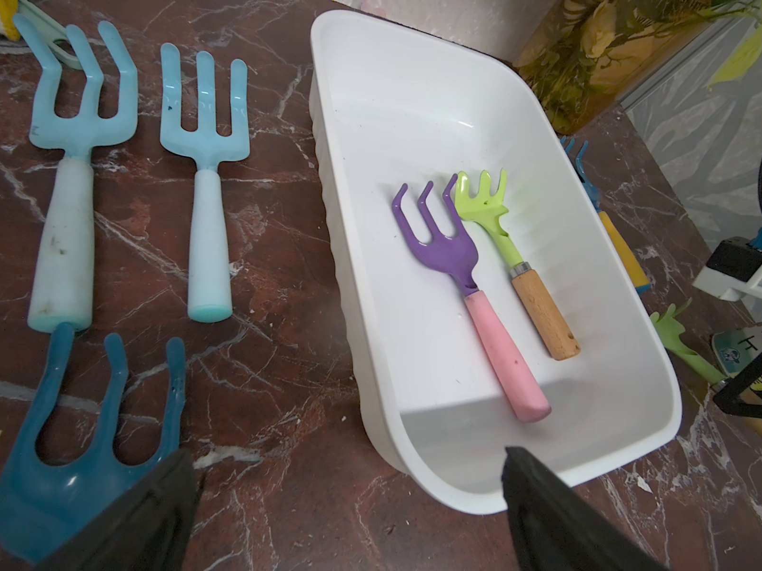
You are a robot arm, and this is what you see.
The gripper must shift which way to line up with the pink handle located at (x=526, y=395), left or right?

Pretty sure it's right.

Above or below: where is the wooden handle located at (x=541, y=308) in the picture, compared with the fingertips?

The wooden handle located at (x=541, y=308) appears above the fingertips in the picture.

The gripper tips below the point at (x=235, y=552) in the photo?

No.

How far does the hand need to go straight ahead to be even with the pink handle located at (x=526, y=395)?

Still 0.119 m.

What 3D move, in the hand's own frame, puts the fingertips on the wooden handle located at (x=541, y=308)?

The gripper should go 0.177 m right, 0.063 m down and 0.189 m forward.

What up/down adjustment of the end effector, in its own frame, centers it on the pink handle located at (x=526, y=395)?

For the arm to point straight at the pink handle located at (x=526, y=395), its up/down shift in the tool frame is 0.093 m down.

